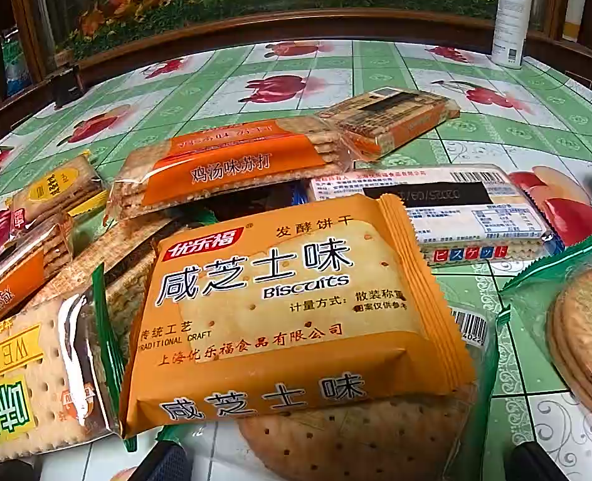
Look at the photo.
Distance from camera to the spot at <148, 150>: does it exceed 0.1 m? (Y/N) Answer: Y.
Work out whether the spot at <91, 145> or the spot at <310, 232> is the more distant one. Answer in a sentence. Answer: My answer is the spot at <91, 145>.
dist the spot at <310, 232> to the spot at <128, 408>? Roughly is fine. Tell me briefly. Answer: 0.08 m or so.
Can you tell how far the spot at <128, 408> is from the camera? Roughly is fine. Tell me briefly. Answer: 0.09 m.
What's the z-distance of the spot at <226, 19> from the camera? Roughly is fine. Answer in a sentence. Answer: It's 1.11 m away.
